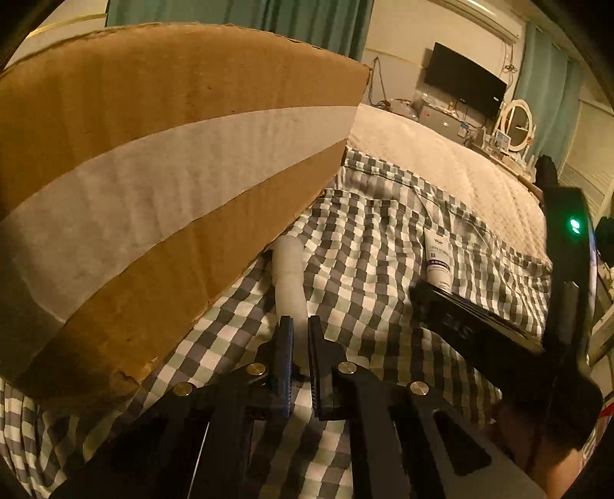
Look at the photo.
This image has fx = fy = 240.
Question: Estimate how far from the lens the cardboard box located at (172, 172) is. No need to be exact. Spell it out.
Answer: Five centimetres.

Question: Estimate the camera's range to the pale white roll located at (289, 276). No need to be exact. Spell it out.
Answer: Fifteen centimetres.

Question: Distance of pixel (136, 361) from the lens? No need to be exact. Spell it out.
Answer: Six centimetres.

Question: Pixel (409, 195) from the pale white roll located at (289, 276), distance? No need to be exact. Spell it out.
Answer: Seventeen centimetres.

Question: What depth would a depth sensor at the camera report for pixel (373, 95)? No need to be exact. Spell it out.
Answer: One hundred fifty-four centimetres.

